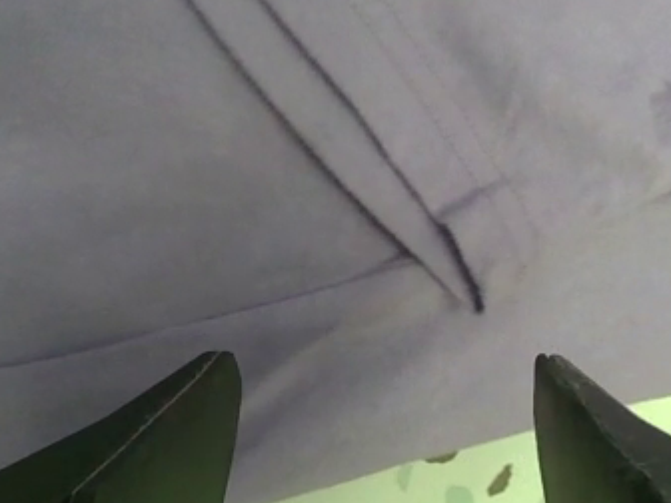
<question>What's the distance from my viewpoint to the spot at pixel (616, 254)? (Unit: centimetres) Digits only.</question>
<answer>20.9</answer>
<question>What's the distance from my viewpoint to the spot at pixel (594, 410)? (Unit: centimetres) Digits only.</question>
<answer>10.7</answer>
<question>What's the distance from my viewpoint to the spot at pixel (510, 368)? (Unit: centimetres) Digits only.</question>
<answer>20.7</answer>
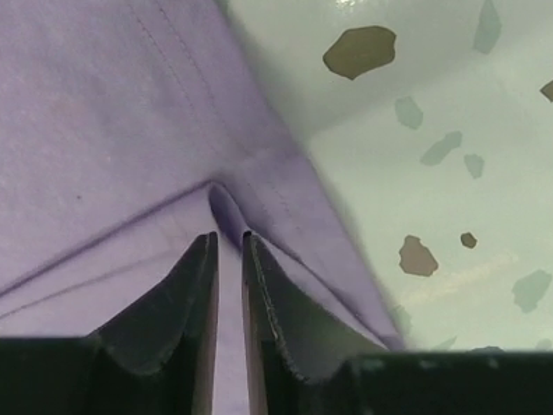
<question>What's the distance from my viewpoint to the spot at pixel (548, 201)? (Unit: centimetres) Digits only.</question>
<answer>17.9</answer>
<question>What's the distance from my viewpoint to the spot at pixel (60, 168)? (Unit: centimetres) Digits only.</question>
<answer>16.8</answer>
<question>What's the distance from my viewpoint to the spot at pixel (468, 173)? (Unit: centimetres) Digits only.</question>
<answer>17.2</answer>
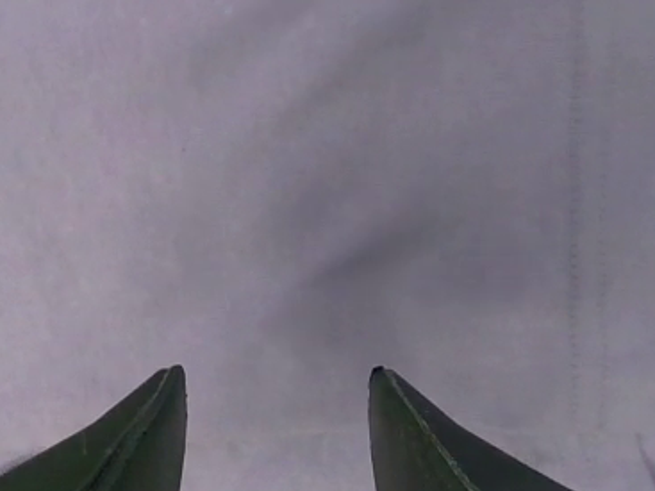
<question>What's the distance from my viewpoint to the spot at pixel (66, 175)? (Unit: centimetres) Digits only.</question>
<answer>17.7</answer>
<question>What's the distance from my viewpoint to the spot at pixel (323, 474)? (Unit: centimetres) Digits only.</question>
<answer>20.4</answer>
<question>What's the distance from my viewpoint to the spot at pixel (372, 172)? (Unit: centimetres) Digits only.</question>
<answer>16.9</answer>
